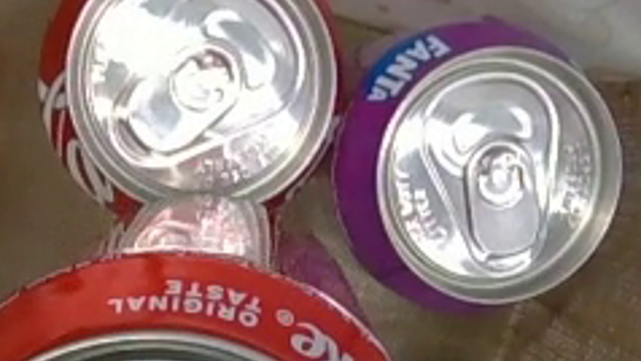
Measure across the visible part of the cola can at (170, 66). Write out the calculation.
Real span ≈ 6.0 cm
Opposite edges: (40, 77), (339, 54)
Apparent span = √((339 - 40)² + (77 - 54)²) = 300 px
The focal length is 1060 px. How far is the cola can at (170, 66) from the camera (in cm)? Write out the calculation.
Distance = focal length × real span / apparent span = 1060 × 6.0 / 300 = 21.2 cm
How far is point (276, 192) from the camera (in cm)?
21.7
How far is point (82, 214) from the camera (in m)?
0.32
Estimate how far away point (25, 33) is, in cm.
30.9
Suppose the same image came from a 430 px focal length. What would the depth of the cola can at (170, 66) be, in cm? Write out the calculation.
Distance = focal length × real span / apparent span = 430 × 6.0 / 300 = 8.6 cm
